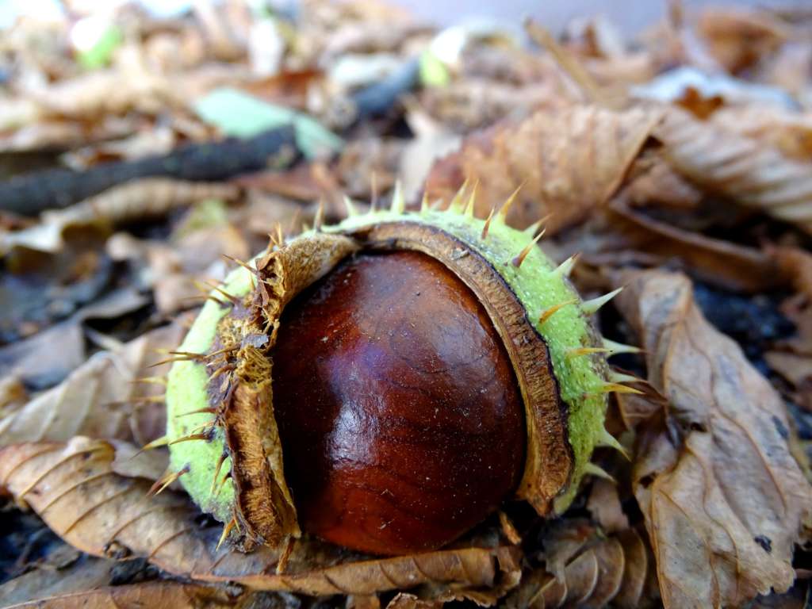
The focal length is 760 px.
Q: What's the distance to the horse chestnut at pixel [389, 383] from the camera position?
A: 8.6 cm, roughly.
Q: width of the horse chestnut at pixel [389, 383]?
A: Probably around 5.4 cm.
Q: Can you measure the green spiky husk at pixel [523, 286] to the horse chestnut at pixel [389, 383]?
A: Roughly 2.0 cm.
